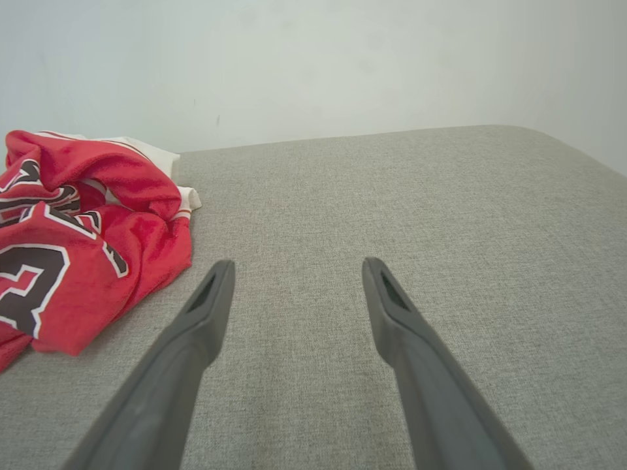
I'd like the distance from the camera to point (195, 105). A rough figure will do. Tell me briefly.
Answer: Point (195, 105) is at a depth of 58cm.
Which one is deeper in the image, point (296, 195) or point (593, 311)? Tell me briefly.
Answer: Comparing point (593, 311) with point (296, 195), the object at greater depth is point (296, 195).
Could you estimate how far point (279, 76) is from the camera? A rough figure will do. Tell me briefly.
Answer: From where the picture was taken, point (279, 76) is about 56cm away.
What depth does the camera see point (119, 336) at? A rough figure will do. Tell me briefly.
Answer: Seen from the camera, point (119, 336) lies at a depth of 19cm.
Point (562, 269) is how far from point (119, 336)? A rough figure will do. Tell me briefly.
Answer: The actual distance between point (119, 336) and point (562, 269) is close to 29cm.
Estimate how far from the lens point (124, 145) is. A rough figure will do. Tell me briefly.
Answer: Point (124, 145) has a depth from the camera of 23cm.
